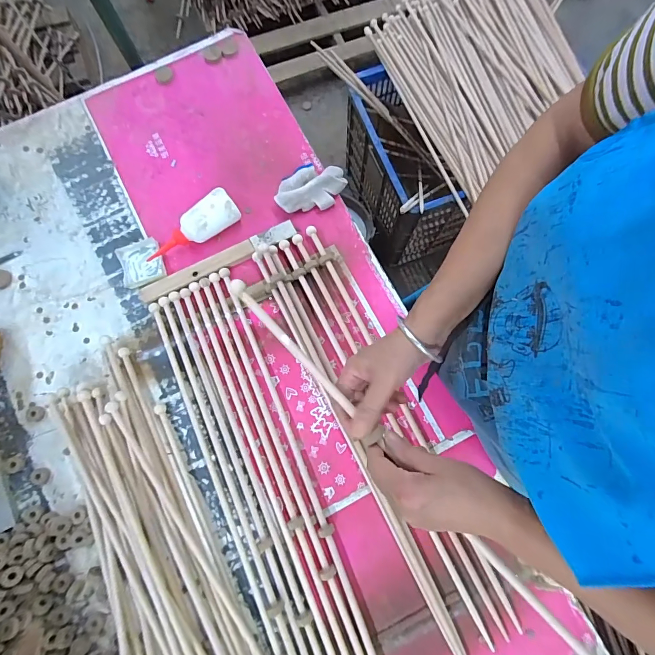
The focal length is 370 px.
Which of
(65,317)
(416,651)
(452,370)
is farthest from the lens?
(65,317)

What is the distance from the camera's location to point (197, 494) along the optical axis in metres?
0.584

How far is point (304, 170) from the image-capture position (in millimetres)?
657

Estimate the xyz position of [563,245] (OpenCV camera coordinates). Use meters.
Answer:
(0.147, -0.051, 0.224)

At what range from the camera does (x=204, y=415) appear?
2.004ft

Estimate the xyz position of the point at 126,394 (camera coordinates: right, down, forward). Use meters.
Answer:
(-0.320, 0.107, 0.592)

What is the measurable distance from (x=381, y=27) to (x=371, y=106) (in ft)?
0.690

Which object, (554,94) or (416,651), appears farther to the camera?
(554,94)

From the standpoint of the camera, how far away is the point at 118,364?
624mm

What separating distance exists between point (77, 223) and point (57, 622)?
2.107 ft

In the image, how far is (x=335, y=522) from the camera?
0.567 metres

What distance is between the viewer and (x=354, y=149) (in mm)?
1213

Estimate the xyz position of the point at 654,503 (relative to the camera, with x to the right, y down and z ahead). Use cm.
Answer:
(16.8, 9.0, 18.4)

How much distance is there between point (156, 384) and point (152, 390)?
0.038 feet

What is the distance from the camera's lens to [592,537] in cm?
22.8

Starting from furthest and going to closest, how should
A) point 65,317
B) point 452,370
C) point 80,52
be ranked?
point 80,52, point 65,317, point 452,370

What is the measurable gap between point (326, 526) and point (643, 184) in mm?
557

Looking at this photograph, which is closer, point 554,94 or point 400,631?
point 400,631

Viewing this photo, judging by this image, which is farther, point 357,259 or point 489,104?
point 489,104

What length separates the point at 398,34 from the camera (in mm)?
1007

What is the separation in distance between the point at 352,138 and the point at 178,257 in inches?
31.31

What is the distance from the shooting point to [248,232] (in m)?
0.675

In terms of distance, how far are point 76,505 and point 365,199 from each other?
1137 millimetres
